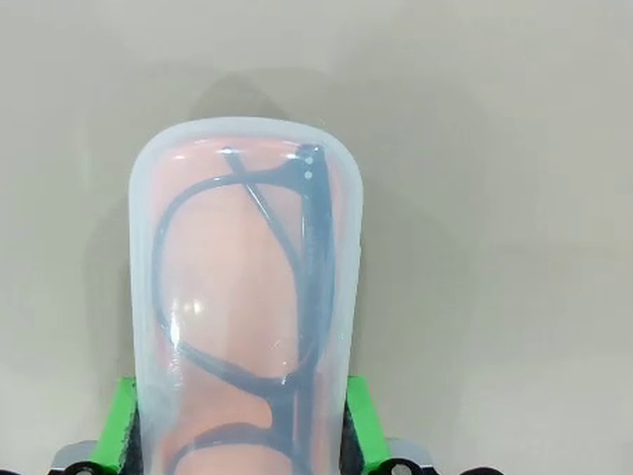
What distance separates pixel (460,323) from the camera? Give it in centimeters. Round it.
18 cm
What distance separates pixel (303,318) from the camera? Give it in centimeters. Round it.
13 cm
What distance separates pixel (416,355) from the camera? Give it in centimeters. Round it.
18 cm
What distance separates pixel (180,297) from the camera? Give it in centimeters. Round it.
12 cm
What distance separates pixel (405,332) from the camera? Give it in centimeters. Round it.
18 cm
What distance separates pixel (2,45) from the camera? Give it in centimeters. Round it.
14 cm
